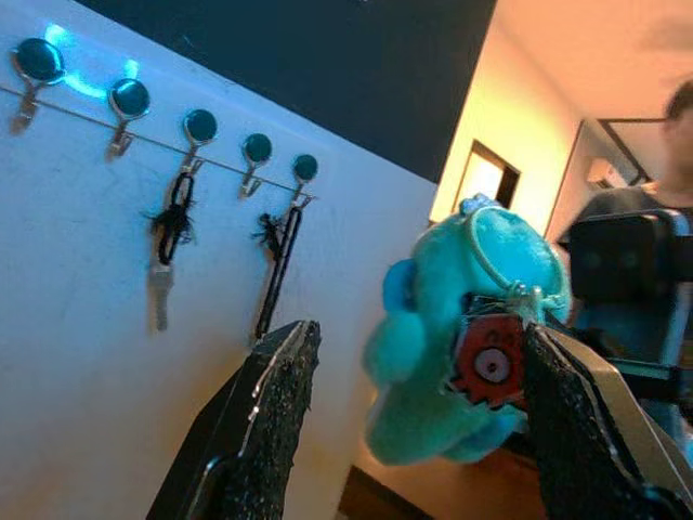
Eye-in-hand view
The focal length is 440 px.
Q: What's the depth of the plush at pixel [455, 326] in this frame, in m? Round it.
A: 0.14
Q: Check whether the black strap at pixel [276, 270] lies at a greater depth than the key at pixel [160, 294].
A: Yes.
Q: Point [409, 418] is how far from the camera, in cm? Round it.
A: 15
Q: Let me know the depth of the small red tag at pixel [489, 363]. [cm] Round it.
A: 13
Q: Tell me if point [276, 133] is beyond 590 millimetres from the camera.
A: No.
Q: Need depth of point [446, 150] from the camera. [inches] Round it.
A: 17
